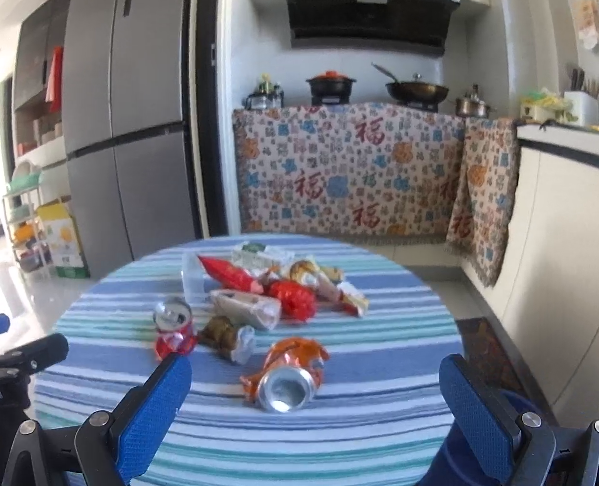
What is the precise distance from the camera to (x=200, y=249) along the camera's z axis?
0.65 m

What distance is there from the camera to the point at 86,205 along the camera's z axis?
1324 millimetres

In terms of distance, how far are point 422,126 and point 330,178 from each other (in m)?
0.44

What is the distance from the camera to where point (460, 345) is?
33.9 centimetres

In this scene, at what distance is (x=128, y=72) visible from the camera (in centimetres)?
105.0

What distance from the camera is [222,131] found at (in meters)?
1.12

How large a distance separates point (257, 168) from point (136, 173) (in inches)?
23.33

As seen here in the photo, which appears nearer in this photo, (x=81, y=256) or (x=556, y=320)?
(x=556, y=320)

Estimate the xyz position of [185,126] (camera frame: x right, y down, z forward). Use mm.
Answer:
(-489, -506, 1133)

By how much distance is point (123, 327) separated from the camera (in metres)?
0.39

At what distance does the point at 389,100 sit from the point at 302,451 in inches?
70.37

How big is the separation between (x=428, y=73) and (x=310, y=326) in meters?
1.75

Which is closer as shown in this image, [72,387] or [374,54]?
[72,387]

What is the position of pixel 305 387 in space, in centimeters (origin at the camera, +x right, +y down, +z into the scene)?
(0.5, 14.1, 26.3)

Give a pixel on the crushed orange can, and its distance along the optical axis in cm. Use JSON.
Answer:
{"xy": [289, 376], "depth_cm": 26.2}

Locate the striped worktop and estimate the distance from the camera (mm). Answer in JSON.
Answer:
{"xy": [267, 457], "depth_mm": 209}

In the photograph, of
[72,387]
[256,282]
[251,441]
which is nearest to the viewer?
[251,441]

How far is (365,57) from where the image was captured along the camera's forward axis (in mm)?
1485

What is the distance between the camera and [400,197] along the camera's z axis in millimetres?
1192
